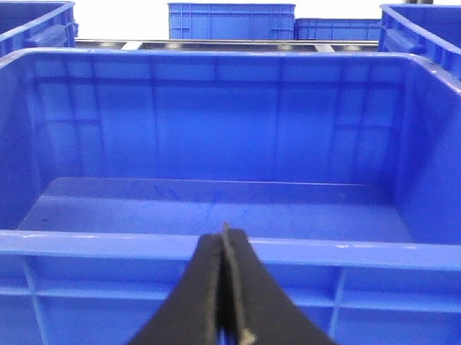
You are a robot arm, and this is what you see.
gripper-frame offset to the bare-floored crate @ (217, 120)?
0.2 centimetres left; 7.7 centimetres down; 37.7 centimetres forward
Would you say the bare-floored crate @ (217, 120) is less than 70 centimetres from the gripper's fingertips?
Yes
